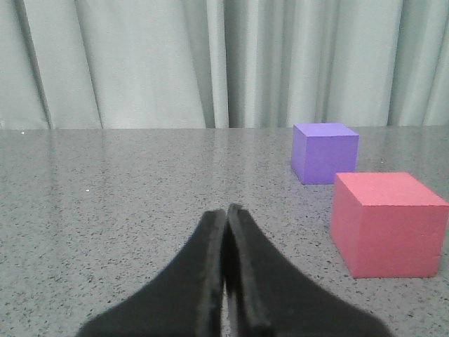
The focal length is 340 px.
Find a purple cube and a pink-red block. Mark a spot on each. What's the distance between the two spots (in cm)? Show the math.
Purple cube: at (325, 147), depth ≈ 39.3 cm
Pink-red block: at (389, 221), depth ≈ 23.7 cm
Gap in the image plane ≈ 5.3 cm
Depth gap = 39.3 - 23.7 = 15.6 cm
Total distance = √(gap in the image plane² + depth gap²) = √(5.3² + 15.6²) = 16.5 cm
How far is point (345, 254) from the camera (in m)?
0.267
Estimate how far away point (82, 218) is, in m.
0.335
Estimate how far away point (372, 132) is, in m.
0.628
